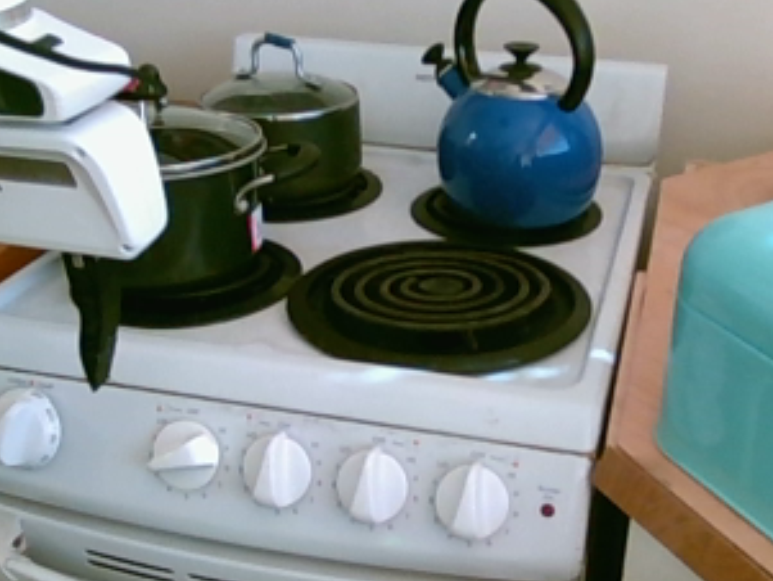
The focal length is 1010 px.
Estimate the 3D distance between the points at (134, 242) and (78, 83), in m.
0.09
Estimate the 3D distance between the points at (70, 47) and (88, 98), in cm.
3.5
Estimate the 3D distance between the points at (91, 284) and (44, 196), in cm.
5.5
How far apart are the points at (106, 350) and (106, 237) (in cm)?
9.4
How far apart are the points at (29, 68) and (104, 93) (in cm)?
3.6
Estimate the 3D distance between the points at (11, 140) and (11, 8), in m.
0.06
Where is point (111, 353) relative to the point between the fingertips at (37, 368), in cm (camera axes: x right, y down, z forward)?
5.0, -1.0, -1.2
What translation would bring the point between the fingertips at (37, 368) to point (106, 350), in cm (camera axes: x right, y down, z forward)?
4.9, -1.1, -2.0
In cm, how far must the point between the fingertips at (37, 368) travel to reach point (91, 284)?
9.3
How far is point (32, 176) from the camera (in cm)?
52.3
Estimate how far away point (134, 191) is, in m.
0.52
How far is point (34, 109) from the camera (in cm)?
48.3
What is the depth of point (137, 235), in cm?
52.5
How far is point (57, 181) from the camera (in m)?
0.52
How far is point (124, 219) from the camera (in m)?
0.52
